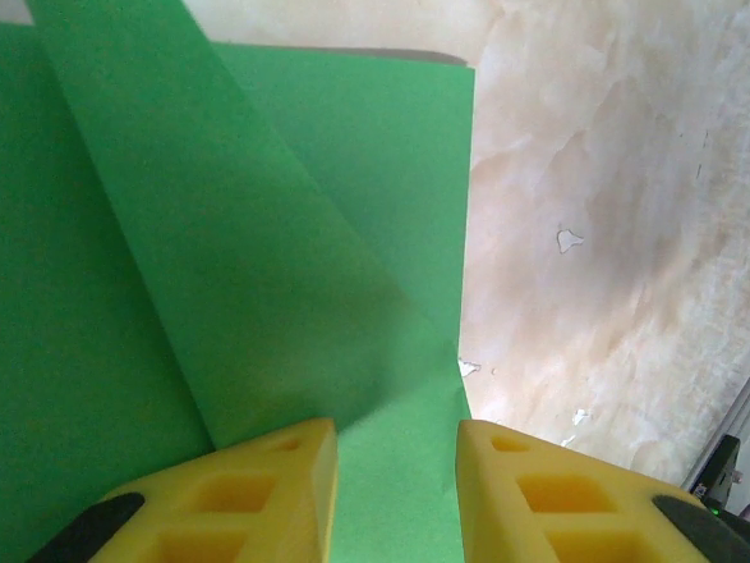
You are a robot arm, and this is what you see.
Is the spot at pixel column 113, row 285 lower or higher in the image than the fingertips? higher
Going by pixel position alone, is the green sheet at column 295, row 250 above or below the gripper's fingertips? above
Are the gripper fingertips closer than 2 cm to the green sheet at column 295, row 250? no
